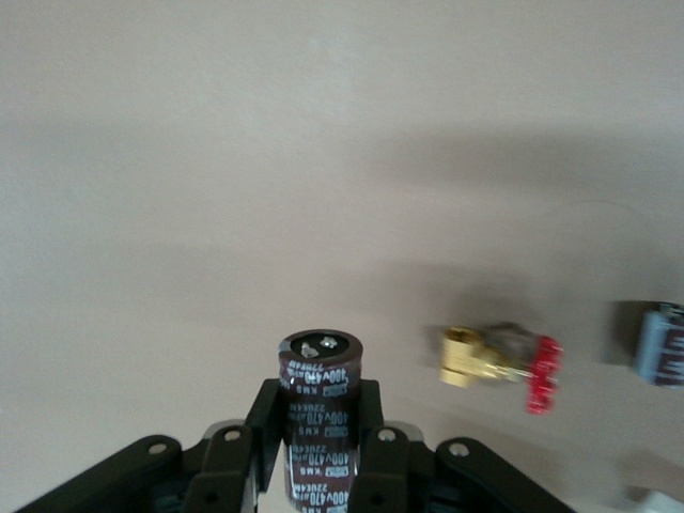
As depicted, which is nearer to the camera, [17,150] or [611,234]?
[611,234]

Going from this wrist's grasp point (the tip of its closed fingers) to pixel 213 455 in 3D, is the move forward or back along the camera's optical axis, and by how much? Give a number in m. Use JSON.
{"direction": "back", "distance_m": 0.056}

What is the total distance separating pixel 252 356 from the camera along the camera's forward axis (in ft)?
1.099

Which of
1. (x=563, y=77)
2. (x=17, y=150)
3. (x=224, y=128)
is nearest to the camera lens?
(x=563, y=77)

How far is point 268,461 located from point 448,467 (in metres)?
0.059

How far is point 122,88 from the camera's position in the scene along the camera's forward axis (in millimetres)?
290

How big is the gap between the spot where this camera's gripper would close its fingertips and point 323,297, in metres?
0.148

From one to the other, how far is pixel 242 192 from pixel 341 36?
0.122m

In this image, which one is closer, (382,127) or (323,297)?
(382,127)

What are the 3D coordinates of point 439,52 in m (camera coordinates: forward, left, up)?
(0.247, -0.057, 0.125)

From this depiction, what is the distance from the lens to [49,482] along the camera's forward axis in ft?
1.402

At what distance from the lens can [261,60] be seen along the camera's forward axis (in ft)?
0.877

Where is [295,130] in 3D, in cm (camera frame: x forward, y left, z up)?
(27.6, 3.3, 8.7)

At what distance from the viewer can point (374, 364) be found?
316mm

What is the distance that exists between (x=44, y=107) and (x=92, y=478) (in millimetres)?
312

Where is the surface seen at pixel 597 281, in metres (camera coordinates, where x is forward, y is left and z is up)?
(0.268, -0.165, -0.013)

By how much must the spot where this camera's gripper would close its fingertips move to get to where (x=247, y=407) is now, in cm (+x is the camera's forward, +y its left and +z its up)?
(18.7, 7.3, -6.3)

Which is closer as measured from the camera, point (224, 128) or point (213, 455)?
point (213, 455)

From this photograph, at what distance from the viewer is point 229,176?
11.58 inches

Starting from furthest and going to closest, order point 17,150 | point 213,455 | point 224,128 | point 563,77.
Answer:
point 17,150 → point 224,128 → point 563,77 → point 213,455

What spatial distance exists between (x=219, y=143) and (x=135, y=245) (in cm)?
11.1

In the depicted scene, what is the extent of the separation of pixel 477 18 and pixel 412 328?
0.202 meters

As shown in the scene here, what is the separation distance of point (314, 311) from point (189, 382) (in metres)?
0.136

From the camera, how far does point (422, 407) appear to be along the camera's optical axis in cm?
31.9

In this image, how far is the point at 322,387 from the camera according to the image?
0.134 m

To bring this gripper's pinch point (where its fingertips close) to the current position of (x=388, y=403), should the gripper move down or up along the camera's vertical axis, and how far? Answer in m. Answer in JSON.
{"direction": "down", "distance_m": 0.049}

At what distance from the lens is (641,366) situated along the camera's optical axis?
258mm
